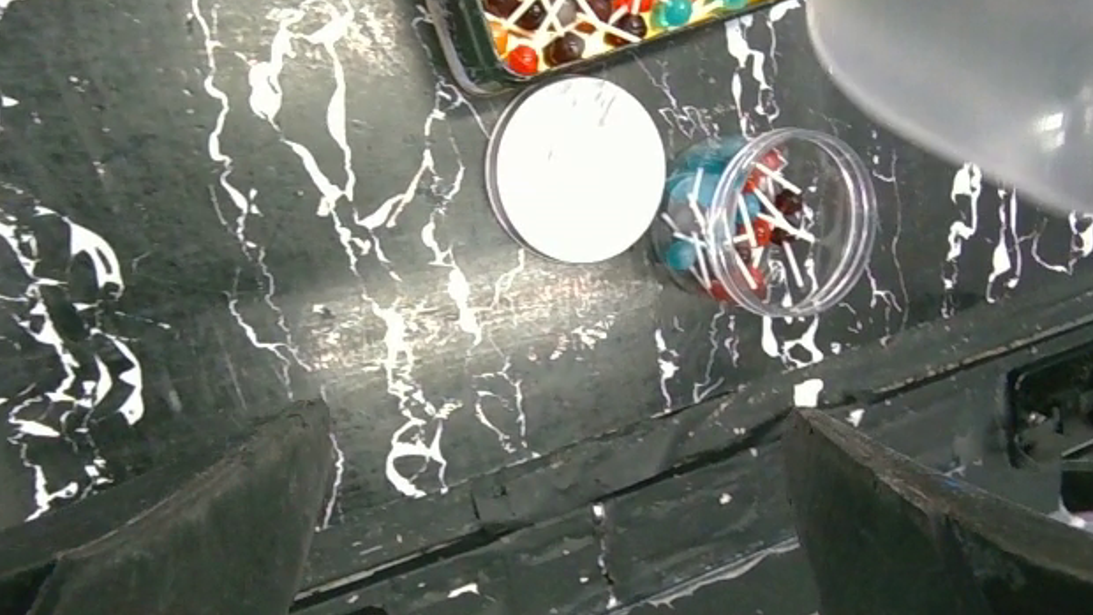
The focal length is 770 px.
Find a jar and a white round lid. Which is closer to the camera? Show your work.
Jar: pixel (767, 217), depth ≈ 37.6 cm
White round lid: pixel (575, 163), depth ≈ 34.0 cm
Depths: 34.0 < 37.6
Closer to the camera: white round lid
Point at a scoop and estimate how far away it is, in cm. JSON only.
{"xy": [1048, 59], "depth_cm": 18.5}
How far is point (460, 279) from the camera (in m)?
0.34
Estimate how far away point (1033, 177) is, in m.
0.19
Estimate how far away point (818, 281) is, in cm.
41.7
